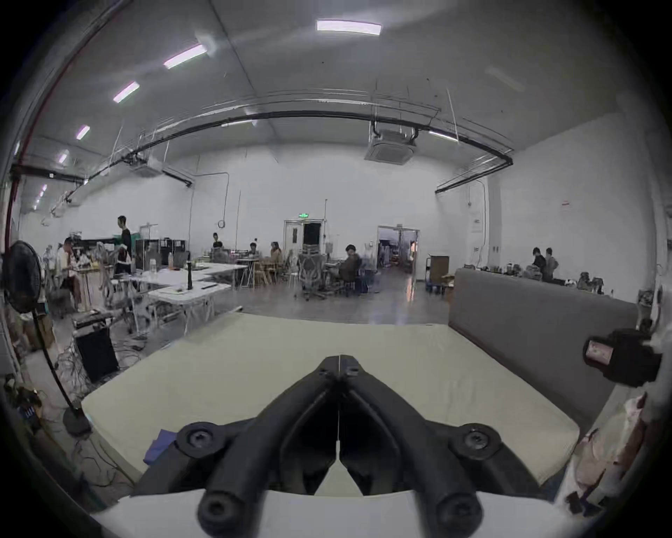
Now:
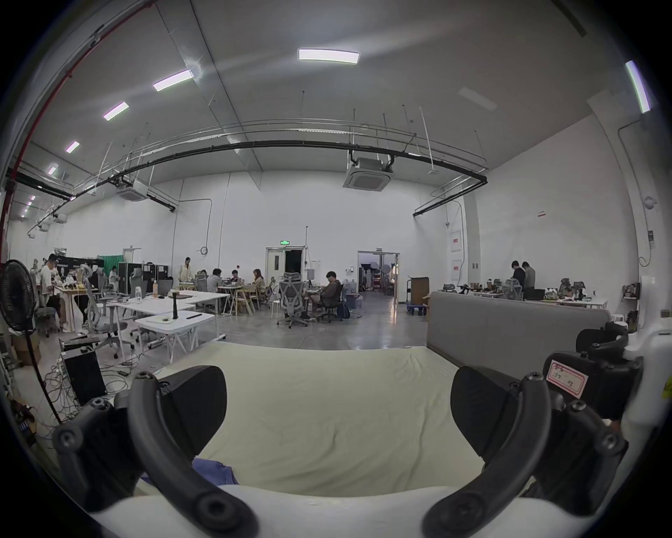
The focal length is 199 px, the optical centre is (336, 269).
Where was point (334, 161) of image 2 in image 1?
[355, 133]
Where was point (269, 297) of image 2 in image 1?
[286, 269]
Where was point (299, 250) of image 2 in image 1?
[318, 223]
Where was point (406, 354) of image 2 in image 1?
[428, 332]
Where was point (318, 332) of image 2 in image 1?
[335, 305]
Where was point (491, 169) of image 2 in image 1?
[517, 151]
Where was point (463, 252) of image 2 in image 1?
[484, 234]
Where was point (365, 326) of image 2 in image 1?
[382, 302]
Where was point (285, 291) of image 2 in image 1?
[303, 264]
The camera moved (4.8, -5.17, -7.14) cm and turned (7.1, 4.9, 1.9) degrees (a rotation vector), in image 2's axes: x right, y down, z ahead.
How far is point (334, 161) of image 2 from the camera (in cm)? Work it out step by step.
In image 1: (355, 133)
Lens distortion: too large to triangulate
Depth by eye ≈ 683.2 cm
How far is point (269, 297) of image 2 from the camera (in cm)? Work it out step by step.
In image 1: (286, 269)
Lens distortion: small
Corrected for the turn = (286, 269) rotated by (-7.1, -4.9, -1.9) degrees = (267, 296)
Parallax in x = 267 - 269 = -2 px, too small to triangulate
Depth by eye ≈ 629.4 cm
